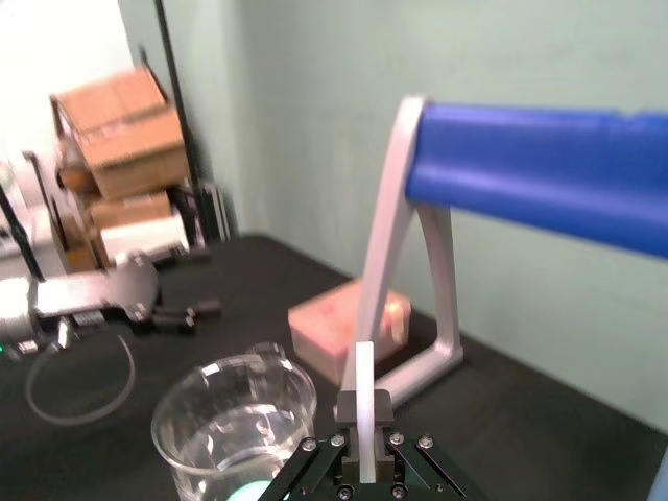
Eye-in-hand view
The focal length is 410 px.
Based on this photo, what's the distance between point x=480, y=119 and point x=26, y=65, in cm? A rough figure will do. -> 258cm
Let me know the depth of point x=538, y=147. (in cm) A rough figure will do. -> 24cm
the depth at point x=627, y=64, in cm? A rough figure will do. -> 51cm
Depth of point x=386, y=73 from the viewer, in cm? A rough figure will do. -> 82cm
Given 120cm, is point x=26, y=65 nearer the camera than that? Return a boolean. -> false
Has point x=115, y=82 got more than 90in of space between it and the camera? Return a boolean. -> false
